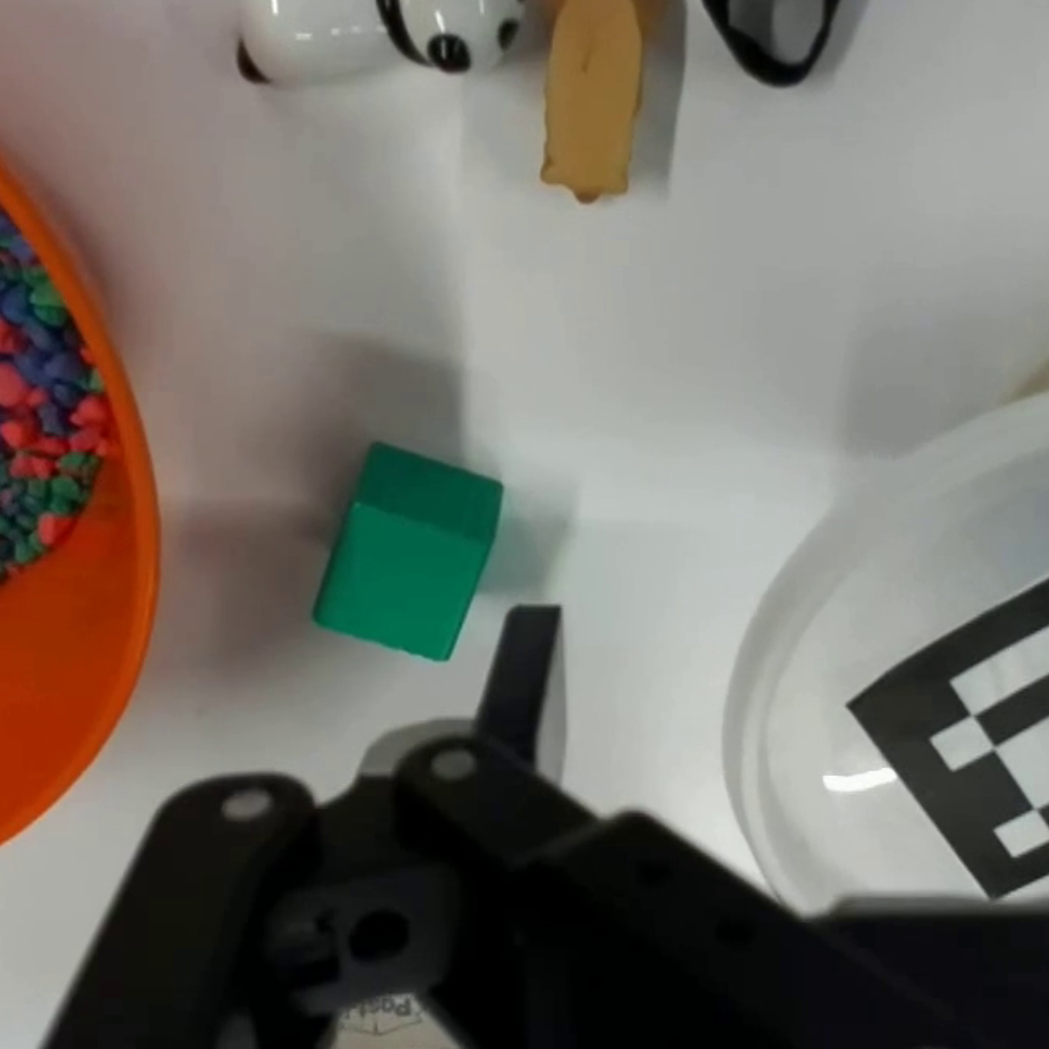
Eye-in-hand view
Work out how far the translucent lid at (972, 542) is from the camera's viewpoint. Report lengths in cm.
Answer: 18.5 centimetres.
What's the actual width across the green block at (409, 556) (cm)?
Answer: 2.8 centimetres.
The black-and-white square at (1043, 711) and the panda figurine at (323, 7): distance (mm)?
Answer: 173 millimetres.
